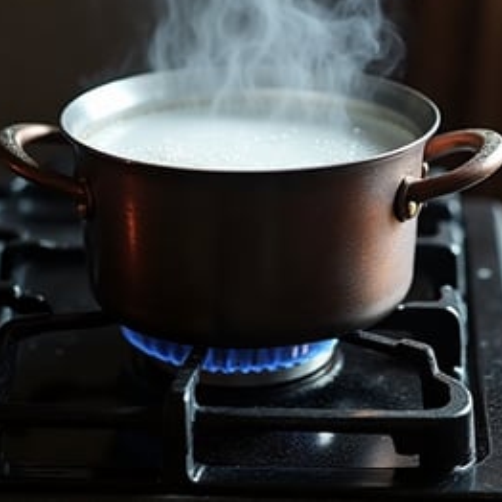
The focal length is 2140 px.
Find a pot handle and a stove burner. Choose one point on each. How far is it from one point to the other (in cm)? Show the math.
Pot handle: pixel (458, 175), depth ≈ 109.1 cm
Stove burner: pixel (240, 359), depth ≈ 113.1 cm
Gap across the image ≈ 14.9 cm
Depth gap = 113.1 - 109.1 = 4.0 cm
Distance = √(gap across the image² + depth gap²) = √(14.9² + 4.0²) = 15.4 cm
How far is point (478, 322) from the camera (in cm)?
122.1
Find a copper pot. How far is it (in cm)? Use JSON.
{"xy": [250, 223], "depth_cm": 106.5}
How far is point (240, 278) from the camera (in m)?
1.074
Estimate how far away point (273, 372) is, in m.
1.145
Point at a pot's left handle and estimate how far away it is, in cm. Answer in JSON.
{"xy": [31, 167], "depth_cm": 112.6}
